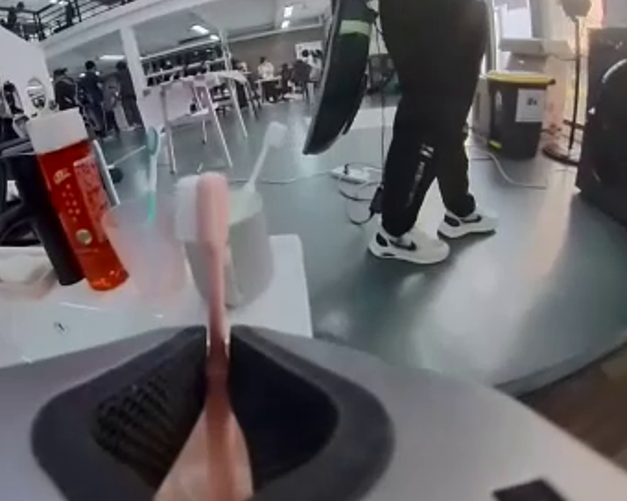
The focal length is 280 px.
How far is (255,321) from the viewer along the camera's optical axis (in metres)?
0.261

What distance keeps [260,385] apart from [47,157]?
27.6cm

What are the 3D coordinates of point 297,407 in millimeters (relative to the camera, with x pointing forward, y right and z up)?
(82, -2, -46)

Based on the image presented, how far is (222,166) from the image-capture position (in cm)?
210.0

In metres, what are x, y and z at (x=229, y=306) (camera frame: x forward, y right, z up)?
(0.273, -0.080, -0.058)

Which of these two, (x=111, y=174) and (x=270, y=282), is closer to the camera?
(x=270, y=282)

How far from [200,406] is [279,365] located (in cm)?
4.6

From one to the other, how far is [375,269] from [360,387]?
102.1 cm

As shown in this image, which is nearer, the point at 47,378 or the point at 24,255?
the point at 47,378

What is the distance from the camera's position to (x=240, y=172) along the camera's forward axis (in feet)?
6.541

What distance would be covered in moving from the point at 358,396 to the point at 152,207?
27.3 cm

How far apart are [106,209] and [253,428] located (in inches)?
10.65

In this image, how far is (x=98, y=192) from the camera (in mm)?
228

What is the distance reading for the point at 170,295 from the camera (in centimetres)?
28.3

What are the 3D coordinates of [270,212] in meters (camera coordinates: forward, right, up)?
(1.451, -0.220, 0.195)

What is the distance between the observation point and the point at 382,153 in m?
2.078

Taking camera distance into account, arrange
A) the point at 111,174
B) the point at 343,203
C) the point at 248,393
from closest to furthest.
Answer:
the point at 248,393 < the point at 111,174 < the point at 343,203

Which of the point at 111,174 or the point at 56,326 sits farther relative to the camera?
the point at 111,174

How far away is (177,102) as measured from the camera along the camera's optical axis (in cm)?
175.8

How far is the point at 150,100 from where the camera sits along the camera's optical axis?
1.585 m

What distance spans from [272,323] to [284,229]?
106.4 cm

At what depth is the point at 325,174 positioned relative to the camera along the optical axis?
182.5cm

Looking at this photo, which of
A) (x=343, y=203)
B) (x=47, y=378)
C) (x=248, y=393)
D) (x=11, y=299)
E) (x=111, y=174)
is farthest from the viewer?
(x=343, y=203)
